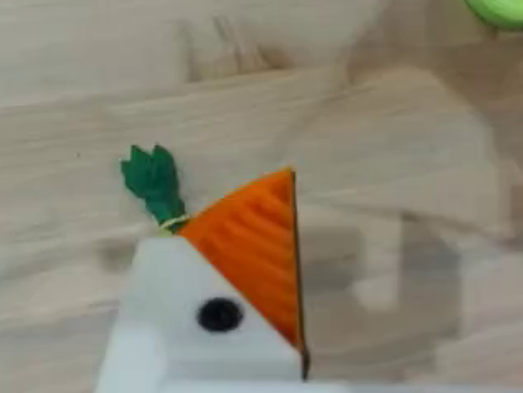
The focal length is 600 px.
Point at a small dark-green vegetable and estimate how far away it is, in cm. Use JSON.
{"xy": [154, 182], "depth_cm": 38.9}
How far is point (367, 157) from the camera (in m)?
0.43
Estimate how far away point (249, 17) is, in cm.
43.5
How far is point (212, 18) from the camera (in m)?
0.43
